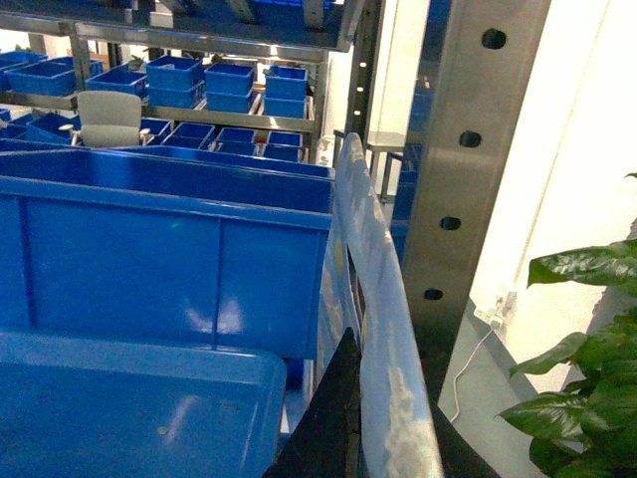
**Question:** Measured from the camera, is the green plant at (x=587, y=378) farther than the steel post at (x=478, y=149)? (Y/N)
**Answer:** Y

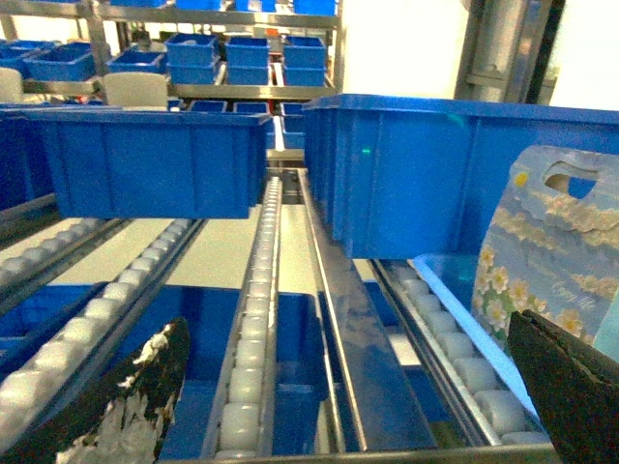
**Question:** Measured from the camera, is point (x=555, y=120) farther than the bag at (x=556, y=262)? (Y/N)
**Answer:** Y

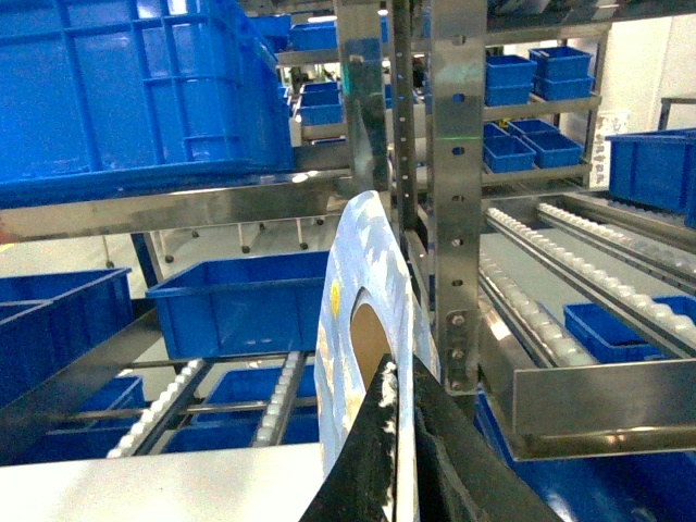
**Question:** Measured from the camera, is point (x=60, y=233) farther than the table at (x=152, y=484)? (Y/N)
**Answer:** N

